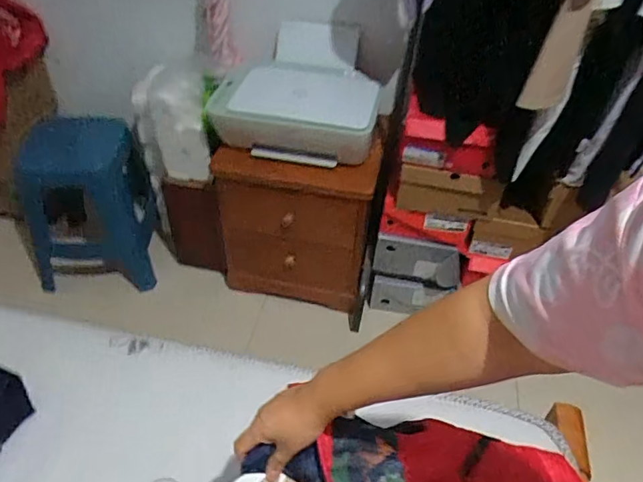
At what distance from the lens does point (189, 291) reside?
1.724 meters

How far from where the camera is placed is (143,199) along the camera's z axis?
1728mm

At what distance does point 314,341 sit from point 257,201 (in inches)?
20.35

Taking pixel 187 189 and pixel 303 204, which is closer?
pixel 303 204

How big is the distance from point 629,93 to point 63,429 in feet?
3.783

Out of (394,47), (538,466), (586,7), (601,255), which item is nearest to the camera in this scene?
(601,255)

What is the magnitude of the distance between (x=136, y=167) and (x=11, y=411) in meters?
0.961

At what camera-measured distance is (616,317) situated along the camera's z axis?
1.075ft

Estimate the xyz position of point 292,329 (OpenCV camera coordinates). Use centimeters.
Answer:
(-9.1, 27.9, 159.1)

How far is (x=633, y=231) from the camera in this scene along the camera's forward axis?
0.997 ft

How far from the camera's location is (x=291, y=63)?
4.474 feet

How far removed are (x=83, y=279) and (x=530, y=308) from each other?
1549 mm

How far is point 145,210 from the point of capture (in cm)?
175.7

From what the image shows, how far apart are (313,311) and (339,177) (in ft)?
1.556

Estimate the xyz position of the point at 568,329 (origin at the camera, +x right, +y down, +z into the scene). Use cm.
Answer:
(17.8, 6.4, 36.7)

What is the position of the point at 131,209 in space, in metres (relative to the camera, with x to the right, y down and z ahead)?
(-0.661, -0.111, 1.762)

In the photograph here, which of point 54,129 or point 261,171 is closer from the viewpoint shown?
point 261,171

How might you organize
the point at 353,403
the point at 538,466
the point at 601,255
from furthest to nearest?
1. the point at 538,466
2. the point at 353,403
3. the point at 601,255

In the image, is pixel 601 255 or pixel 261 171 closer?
pixel 601 255

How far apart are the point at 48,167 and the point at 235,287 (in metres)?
0.708

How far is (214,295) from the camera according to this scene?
1.742m

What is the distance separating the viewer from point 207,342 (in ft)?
5.711

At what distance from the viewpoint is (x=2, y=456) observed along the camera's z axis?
76.7 centimetres
